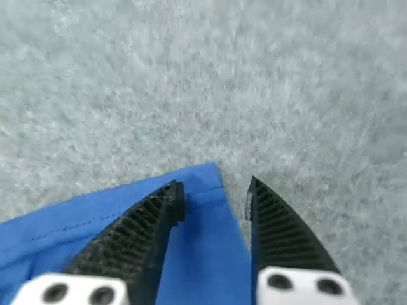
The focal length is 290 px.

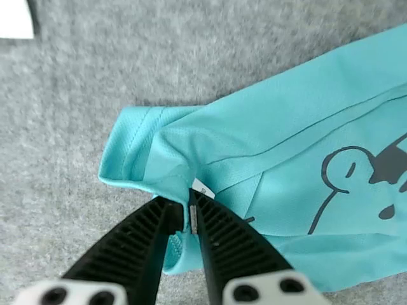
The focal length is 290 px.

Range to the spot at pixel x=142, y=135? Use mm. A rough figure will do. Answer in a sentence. The depth is 151 mm.
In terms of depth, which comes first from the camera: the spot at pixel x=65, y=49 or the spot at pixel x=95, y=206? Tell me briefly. The spot at pixel x=65, y=49, it seems.
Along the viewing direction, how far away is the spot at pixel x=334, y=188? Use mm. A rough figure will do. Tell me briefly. Somewhere near 165 mm.
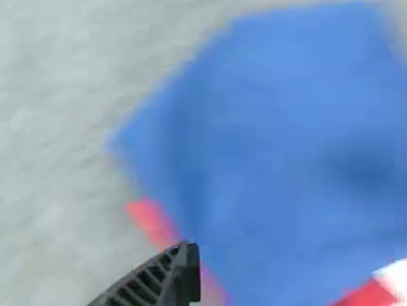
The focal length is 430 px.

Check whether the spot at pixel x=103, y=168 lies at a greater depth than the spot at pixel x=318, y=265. yes
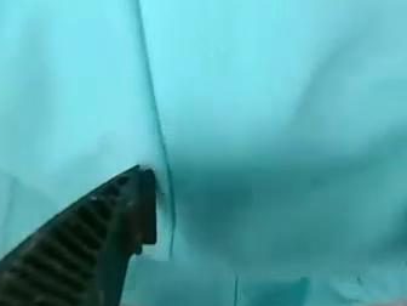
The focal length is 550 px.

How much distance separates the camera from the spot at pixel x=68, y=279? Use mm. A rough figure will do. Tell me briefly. Maybe 96 mm.
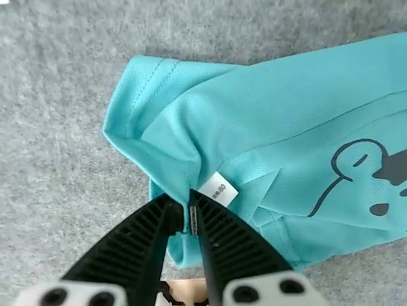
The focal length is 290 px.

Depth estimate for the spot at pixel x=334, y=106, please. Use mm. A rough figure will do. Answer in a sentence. That's 145 mm.
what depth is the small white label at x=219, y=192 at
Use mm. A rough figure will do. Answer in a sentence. The depth is 159 mm.
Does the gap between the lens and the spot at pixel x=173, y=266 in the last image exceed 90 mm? yes
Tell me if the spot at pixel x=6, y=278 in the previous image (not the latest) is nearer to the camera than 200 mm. yes
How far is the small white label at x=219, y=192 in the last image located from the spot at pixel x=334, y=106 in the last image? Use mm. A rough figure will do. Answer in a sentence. The distance is about 73 mm.
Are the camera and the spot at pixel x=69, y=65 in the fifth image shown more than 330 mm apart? no
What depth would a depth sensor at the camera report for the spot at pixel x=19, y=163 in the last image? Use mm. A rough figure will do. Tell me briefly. Estimated at 173 mm.
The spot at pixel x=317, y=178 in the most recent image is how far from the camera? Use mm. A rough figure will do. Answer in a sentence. It's roughly 161 mm from the lens.
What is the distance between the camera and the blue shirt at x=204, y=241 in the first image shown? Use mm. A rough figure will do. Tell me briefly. 125 mm from the camera.
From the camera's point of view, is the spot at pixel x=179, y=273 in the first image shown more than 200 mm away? no
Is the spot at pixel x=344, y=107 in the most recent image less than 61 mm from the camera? no
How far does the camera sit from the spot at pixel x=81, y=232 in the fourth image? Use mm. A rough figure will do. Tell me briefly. Close to 107 mm.
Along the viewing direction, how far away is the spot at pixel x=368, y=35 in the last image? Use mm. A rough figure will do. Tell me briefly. Estimated at 141 mm.
